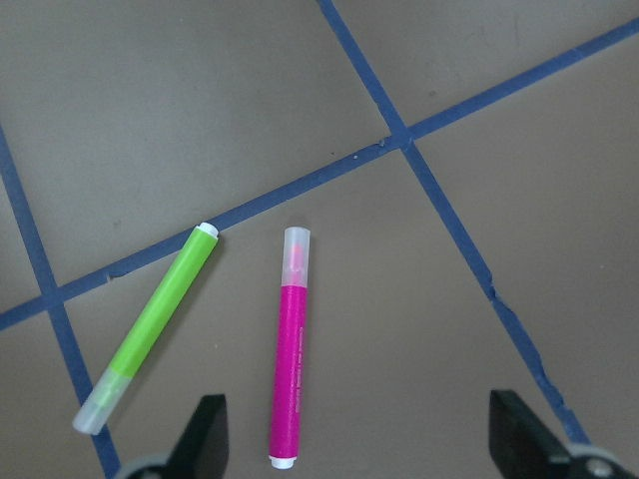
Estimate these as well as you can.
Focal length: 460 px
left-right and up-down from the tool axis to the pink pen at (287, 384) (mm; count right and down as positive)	(-31, 34)
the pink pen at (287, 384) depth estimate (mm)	259
